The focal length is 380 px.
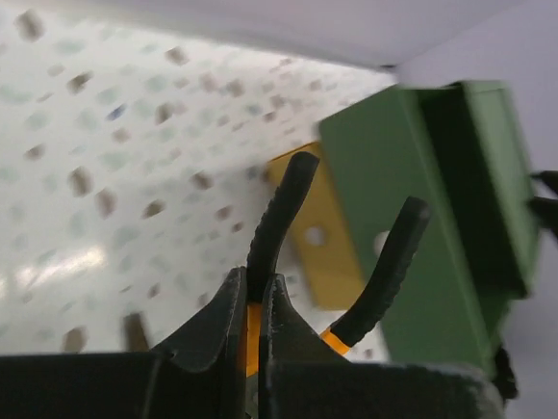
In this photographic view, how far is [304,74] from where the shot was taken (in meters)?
0.55

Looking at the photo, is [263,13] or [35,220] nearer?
[35,220]

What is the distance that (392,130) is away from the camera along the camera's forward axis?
0.23 metres

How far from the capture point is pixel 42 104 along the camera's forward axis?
0.27m

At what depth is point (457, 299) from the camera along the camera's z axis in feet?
0.74

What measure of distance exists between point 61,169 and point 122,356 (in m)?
0.28

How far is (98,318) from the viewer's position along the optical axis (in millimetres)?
263

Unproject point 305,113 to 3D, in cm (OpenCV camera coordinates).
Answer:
(3.7, -13.4, 52.5)

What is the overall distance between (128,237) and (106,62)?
149 millimetres

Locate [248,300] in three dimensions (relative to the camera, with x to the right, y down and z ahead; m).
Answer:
(-0.009, 0.026, 0.109)

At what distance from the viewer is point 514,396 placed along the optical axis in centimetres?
73.2

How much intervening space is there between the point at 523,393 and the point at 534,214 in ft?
2.22

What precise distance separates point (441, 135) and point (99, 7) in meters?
0.31

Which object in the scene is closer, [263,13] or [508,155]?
[508,155]

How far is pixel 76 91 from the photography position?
0.29m

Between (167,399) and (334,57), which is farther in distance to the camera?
(334,57)

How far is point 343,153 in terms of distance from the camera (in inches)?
9.84

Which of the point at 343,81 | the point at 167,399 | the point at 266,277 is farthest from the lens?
the point at 343,81

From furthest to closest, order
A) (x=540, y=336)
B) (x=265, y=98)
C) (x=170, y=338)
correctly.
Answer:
(x=540, y=336)
(x=265, y=98)
(x=170, y=338)

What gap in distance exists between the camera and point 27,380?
3.1 centimetres

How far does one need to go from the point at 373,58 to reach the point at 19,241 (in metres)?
0.72

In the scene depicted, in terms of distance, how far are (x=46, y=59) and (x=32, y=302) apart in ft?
0.58

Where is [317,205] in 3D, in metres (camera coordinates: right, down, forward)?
(0.041, -0.004, 0.402)
